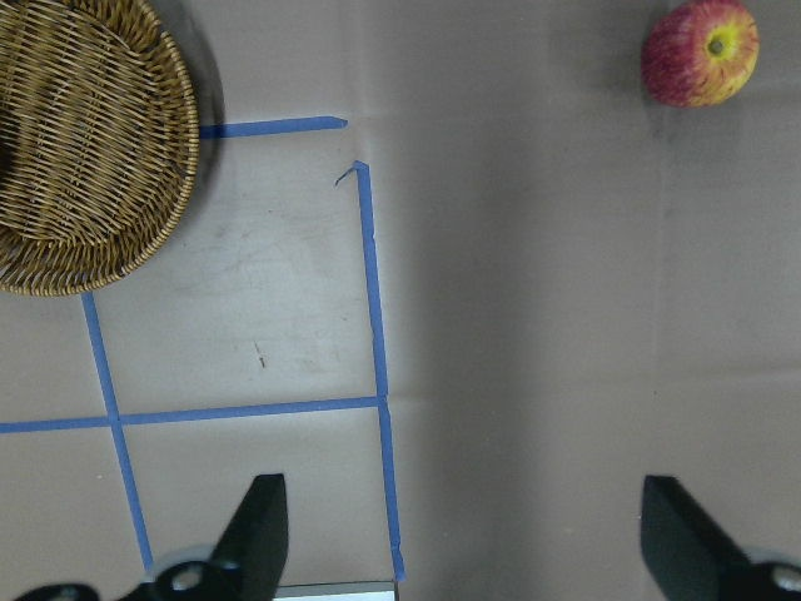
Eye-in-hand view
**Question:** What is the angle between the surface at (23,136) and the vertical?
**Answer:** ~89°.

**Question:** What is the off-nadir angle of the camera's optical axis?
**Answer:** ~15°.

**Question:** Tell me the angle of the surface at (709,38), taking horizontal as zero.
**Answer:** ~10°.

